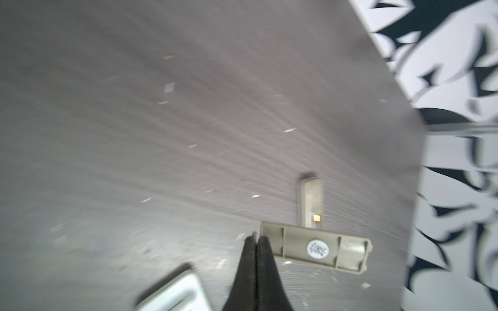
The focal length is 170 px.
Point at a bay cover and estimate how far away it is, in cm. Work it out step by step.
Position in the image: (315, 249)
Edges: (311, 264), (317, 229)
Apparent size = √((317 − 311)² + (264 − 229)²) = 36 px
True size ≈ 1.8 cm
Distance from the camera = focal length × true size / apparent size = 170 × 1.8 / 36 = 8.5 cm
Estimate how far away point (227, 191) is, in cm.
24.1
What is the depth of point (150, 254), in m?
0.193
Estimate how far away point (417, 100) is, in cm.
63.1
